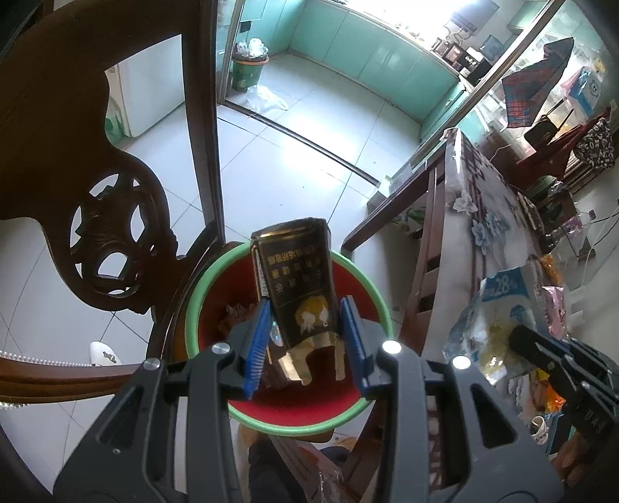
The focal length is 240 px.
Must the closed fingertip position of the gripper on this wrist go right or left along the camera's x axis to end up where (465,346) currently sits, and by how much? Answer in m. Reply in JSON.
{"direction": "right", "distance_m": 0.089}

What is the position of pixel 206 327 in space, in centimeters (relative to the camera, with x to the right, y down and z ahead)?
(-12.4, 10.3, 25.8)

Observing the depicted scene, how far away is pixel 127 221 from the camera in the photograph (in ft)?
0.648

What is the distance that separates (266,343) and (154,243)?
0.249m

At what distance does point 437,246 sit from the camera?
1.205 ft

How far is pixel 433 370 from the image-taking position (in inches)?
2.70

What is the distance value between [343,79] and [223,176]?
1815mm

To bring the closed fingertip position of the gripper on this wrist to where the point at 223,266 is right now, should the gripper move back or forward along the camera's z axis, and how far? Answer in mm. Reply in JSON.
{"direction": "forward", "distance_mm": 119}

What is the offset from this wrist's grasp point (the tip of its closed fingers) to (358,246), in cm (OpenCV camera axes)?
(22.8, -1.7, 94.8)

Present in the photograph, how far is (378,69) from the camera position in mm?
1860

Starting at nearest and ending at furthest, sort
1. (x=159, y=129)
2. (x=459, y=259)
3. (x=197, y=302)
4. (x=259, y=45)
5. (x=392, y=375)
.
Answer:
(x=392, y=375) → (x=197, y=302) → (x=459, y=259) → (x=159, y=129) → (x=259, y=45)

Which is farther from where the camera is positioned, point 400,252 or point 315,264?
point 400,252

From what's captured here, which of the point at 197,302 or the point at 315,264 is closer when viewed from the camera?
the point at 315,264

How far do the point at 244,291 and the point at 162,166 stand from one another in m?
1.007

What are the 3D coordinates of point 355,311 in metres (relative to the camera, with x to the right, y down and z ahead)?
(0.021, 0.031, 0.103)

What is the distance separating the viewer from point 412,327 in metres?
0.330

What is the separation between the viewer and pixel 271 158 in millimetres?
1225

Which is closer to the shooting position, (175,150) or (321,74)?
(175,150)

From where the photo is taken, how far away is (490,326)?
113mm

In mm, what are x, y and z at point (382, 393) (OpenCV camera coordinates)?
(24, 49, 63)

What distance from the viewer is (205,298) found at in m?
0.233

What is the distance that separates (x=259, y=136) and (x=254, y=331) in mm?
1372

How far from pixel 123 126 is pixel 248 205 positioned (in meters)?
0.890

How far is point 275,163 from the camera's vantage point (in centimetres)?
121.7

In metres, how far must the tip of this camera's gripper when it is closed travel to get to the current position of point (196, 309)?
0.148

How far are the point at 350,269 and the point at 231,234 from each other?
773 mm

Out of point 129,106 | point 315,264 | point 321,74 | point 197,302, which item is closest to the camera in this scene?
point 315,264
